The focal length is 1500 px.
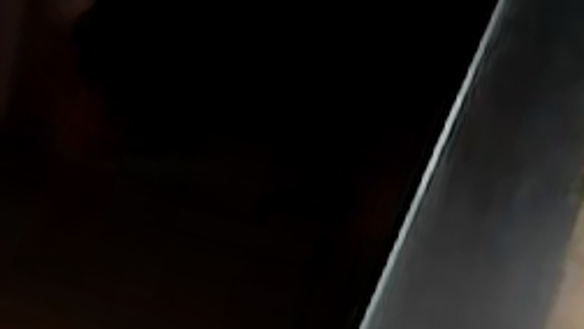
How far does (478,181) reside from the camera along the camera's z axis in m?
0.72

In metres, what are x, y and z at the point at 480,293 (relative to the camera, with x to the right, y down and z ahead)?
(0.081, 0.055, 0.639)

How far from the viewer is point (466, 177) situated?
0.72 metres

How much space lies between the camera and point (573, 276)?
66.8 cm

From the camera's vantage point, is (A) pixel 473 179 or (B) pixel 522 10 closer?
(A) pixel 473 179

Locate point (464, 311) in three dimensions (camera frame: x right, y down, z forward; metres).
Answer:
(0.073, 0.062, 0.628)

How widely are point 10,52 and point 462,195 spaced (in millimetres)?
1206

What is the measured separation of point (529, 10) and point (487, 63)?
0.06 meters

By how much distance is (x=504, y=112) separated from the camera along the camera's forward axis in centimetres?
77.3

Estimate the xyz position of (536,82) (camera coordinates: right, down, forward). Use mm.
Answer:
(131, -44, 798)

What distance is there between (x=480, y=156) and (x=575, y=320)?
0.12 meters

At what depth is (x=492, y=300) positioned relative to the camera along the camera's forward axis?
63.7 cm

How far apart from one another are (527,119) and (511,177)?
5.6cm

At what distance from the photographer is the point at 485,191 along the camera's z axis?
0.71m

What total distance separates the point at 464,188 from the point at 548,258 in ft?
0.20

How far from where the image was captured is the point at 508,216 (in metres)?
0.70

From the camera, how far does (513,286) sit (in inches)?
25.53

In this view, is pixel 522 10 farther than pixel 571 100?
Yes

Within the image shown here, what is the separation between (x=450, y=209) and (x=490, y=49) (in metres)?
0.17

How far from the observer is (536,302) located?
25.39 inches
